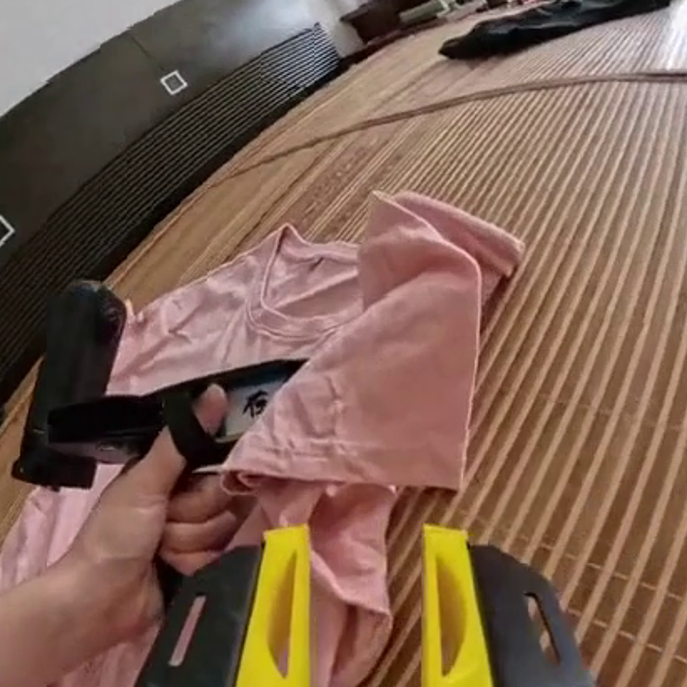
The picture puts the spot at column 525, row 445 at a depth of 205 mm.
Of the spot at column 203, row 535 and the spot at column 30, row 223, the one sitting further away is the spot at column 30, row 223.
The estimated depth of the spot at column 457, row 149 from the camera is 513 mm.
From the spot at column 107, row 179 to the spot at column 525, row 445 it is 1624 mm.
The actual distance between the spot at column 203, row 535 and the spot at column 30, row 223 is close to 1487 mm.
